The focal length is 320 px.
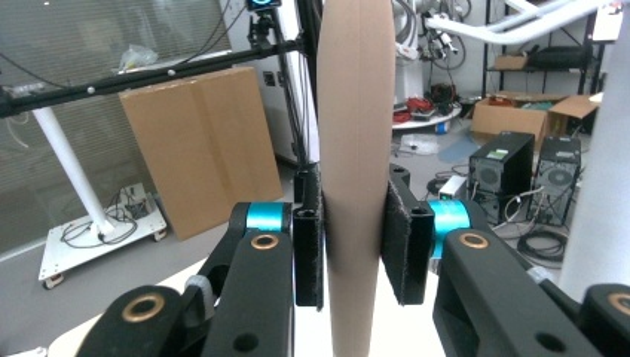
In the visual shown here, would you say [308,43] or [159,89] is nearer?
[308,43]

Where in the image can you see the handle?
(355, 185)

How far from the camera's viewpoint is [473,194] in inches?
64.19

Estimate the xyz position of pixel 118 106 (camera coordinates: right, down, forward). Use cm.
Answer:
(-129.3, -47.2, 211.4)

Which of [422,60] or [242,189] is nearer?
[242,189]

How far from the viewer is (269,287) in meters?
0.054

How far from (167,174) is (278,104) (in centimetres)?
92.3

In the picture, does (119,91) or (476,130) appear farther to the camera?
(476,130)

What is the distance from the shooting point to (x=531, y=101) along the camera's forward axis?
2289 mm

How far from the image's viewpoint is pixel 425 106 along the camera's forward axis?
2.936 m

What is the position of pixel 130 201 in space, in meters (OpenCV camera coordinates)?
(-1.271, 0.162, 2.216)

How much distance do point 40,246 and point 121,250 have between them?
0.668 meters

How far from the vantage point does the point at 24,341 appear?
1480 mm

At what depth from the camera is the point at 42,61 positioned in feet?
6.240

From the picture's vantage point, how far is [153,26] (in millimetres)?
2153

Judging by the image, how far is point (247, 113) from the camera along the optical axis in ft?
6.438

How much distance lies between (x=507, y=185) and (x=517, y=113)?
93.8 cm

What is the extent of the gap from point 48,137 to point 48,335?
0.969 metres
